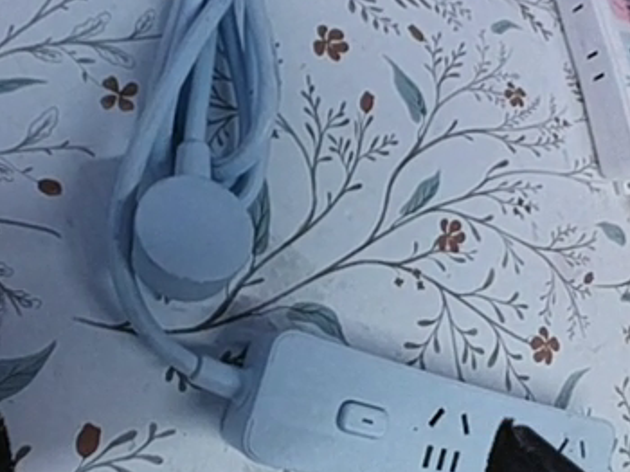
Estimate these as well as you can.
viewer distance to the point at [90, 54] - 20.3 centimetres.
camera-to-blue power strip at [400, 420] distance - 20.2 centimetres.
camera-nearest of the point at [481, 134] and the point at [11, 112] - The point at [11, 112].
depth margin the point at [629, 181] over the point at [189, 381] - 11.0 centimetres.
